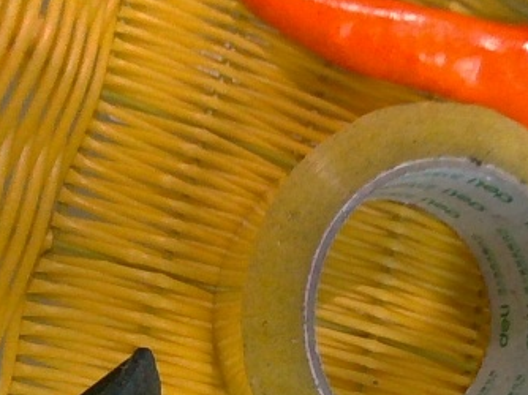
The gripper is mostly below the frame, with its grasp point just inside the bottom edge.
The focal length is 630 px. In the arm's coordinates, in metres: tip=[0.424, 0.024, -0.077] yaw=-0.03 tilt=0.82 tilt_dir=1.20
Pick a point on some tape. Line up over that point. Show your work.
Tape: at (267, 329)
Where the gripper would land: (320, 380)
Error right in the picture ≈ -0.012 m
Error up in the picture ≈ 0.011 m
Picture right, in the arm's axes = (cos(yaw), sin(yaw)) = (cos(-0.03), sin(-0.03)) = (1.000, -0.030)
Picture up, in the arm's axes = (-sin(yaw), cos(yaw)) = (0.030, 1.000)
Move = error right × picture right + error up × picture up = -0.012 × (1.000, -0.030) + 0.011 × (0.030, 1.000) = (-0.012, 0.011) m
Target = tip + move = (0.424, 0.024) + (-0.012, 0.011) = (0.412, 0.035) m
Length of the move = √((-0.012)² + 0.011²) = 0.016 m
Already lined up (within 0.02 m)? 0.016 < 0.02, so yes
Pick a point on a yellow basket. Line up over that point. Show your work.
Yellow basket: at (0, 173)
Where the gripper would land: (320, 380)
Error right in the picture ≈ -0.073 m
Error up in the picture ≈ 0.047 m
Picture right, in the arm's axes = (cos(yaw), sin(yaw)) = (cos(-0.03), sin(-0.03)) = (1.000, -0.030)
Picture up, in the arm's axes = (-sin(yaw), cos(yaw)) = (0.030, 1.000)
Move = error right × picture right + error up × picture up = -0.073 × (1.000, -0.030) + 0.047 × (0.030, 1.000) = (-0.072, 0.049) m
Target = tip + move = (0.424, 0.024) + (-0.072, 0.049) = (0.352, 0.073) m
Length of the move = √((-0.072)² + 0.049²) = 0.087 m
Already lined up (within 0.02 m)? 0.087 ≥ 0.02, so no
